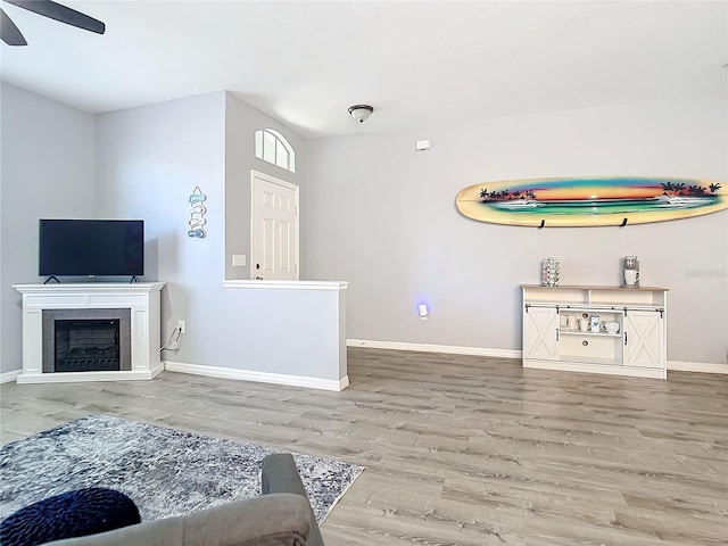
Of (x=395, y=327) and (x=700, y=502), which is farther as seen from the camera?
(x=395, y=327)

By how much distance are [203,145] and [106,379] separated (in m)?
2.51

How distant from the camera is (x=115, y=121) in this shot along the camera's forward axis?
169 inches

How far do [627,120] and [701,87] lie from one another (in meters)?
0.62

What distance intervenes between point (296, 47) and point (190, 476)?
120 inches

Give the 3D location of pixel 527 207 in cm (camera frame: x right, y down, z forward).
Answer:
(192, -77, 448)

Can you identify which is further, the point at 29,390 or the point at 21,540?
the point at 29,390

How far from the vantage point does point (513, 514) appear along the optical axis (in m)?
1.70

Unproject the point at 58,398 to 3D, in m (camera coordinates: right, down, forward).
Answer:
(-2.56, 1.05, 3.19)

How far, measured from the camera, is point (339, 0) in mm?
2463

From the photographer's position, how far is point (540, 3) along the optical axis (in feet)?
8.19

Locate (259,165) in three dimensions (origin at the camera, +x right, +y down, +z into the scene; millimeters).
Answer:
(-1200, -1240, 4387)

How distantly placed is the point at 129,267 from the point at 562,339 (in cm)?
479

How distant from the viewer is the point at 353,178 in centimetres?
525

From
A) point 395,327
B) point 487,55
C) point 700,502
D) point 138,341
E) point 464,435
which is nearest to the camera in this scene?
point 700,502

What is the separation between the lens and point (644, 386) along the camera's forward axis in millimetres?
3535

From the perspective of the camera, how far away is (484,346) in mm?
4680

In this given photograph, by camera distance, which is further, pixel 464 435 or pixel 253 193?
pixel 253 193

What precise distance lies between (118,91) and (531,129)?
4465mm

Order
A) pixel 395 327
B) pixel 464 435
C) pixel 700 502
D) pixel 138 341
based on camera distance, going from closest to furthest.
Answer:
1. pixel 700 502
2. pixel 464 435
3. pixel 138 341
4. pixel 395 327

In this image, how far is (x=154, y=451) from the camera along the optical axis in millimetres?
2271

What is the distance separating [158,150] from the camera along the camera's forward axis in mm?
4090

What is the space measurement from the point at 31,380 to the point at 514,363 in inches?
193
